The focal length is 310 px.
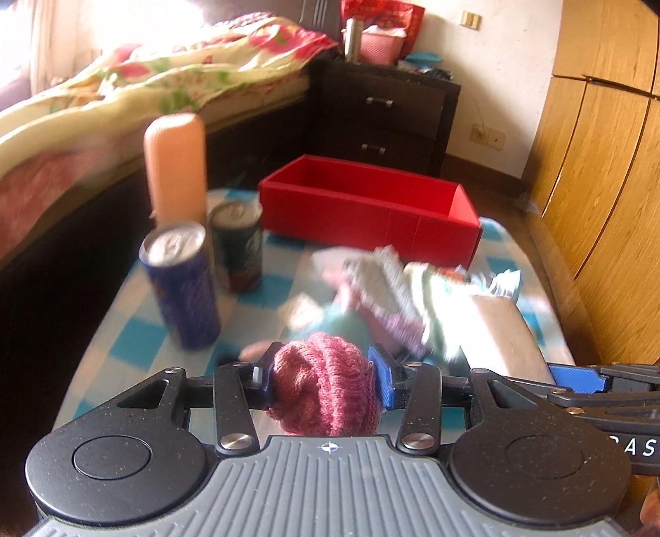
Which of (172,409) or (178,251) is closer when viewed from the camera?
(172,409)

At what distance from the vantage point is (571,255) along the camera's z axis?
0.698m

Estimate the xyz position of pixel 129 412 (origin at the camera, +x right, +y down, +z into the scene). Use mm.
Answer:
(-52, 34, 62)

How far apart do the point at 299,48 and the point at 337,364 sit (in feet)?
3.609

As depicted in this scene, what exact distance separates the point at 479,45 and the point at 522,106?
33.7cm

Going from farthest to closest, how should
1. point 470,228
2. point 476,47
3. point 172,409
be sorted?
1. point 476,47
2. point 470,228
3. point 172,409

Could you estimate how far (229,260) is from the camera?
0.294 m

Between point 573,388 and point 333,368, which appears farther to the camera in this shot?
point 573,388

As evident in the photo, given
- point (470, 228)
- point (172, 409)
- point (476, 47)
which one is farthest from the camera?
point (476, 47)

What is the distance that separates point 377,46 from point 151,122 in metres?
0.963

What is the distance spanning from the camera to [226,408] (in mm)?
73

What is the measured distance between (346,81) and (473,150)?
0.707 m

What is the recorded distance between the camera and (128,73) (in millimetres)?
535

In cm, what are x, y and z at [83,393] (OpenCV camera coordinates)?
(-23.0, 10.6, 20.4)

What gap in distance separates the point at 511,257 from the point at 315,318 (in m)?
0.378

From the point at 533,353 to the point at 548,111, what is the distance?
1.362m

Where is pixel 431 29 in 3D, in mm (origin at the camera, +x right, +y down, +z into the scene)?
(444, -1098, 964)

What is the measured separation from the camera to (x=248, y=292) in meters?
0.333

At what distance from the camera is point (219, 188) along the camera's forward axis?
0.715 meters

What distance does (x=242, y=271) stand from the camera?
1.007ft

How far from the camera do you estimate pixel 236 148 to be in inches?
28.58

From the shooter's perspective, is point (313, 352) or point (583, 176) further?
point (583, 176)

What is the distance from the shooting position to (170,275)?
202 millimetres
